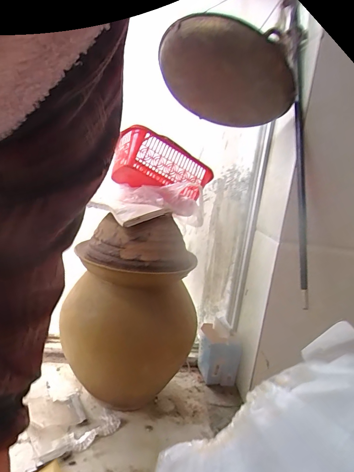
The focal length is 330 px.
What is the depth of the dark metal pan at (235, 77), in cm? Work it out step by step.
Endpoints: (160, 70), (292, 71)
Actual size ≈ 25.2 cm
Size in pixels = sqrt((292 - 160)^2 + (71 - 70)^2) = 132 px
Depth = focal length * actual size / size in pixels = 330 * 25.2 / 132 = 63.0 cm
